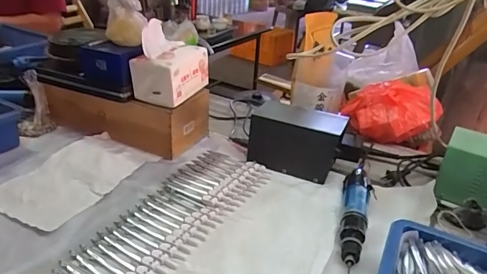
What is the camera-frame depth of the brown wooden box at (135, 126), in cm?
82.2
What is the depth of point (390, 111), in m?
0.836
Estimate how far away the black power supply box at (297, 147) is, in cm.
73.0
